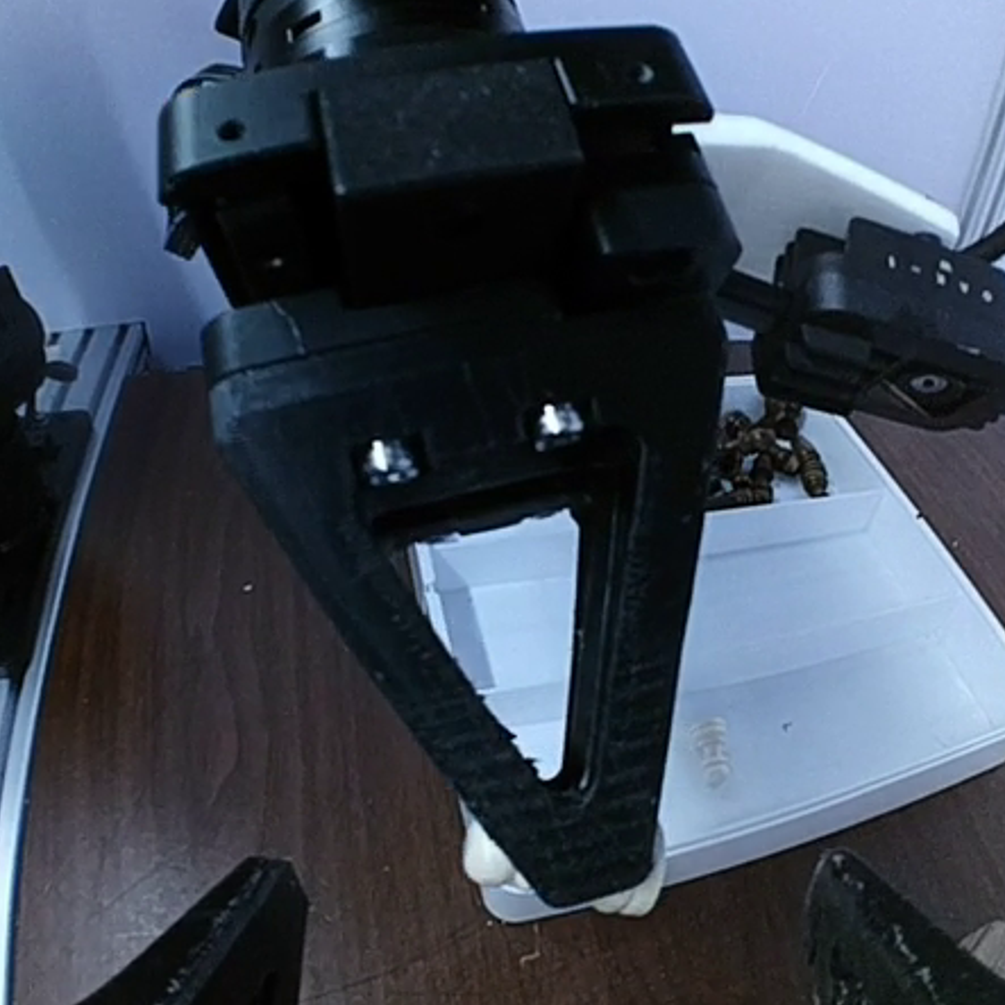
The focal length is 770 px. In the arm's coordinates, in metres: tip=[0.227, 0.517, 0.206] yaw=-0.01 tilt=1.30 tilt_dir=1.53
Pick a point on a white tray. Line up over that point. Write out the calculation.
White tray: pixel (867, 683)
Going straight down, the gripper lands at: (549, 902)
Offset right in the image ≈ 0.179 m
Offset up in the image ≈ 0.171 m
Image right, in the arm's axes = (cos(yaw), sin(yaw)) = (cos(-0.01), sin(-0.01)) = (1.000, -0.010)
Image up, in the arm's axes = (-sin(yaw), cos(yaw)) = (0.010, 1.000)
Move = offset right · image right + offset up · image up = 0.179 · (1.000, -0.010) + 0.171 · (0.010, 1.000) = (0.181, 0.169) m
New position = tip + move = (0.227, 0.517) + (0.181, 0.169) = (0.408, 0.686) m
Distance to move = √(0.181² + 0.169²) = 0.248 m
Already lined up (within 0.02 m)? 0.248 ≥ 0.02, so no
